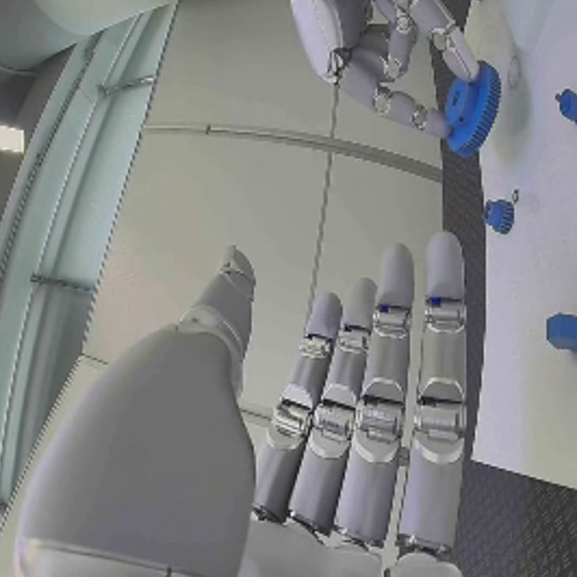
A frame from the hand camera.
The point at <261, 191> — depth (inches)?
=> 44.7
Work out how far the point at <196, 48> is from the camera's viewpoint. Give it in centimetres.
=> 129.5
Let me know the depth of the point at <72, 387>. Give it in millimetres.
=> 940
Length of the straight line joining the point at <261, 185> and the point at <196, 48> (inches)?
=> 29.4
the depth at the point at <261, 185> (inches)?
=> 44.9
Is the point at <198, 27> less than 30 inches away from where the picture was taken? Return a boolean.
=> false
